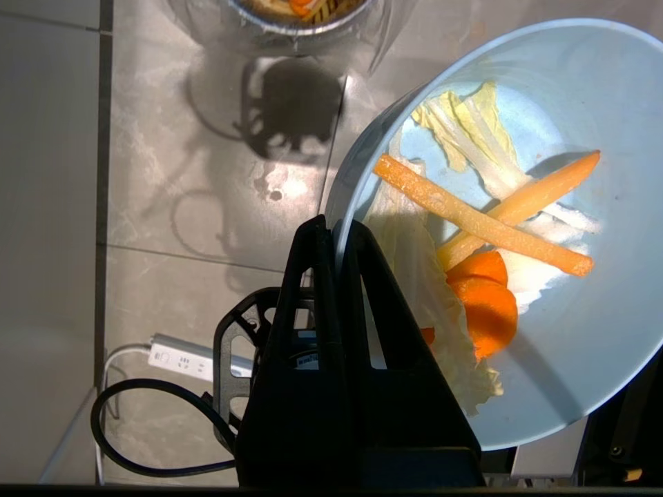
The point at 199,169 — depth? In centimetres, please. 75.4
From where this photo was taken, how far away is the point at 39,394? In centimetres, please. 56.0
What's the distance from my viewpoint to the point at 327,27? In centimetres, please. 43.3
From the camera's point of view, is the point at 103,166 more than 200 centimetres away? No
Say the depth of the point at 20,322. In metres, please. 0.480
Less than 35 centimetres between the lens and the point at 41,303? No
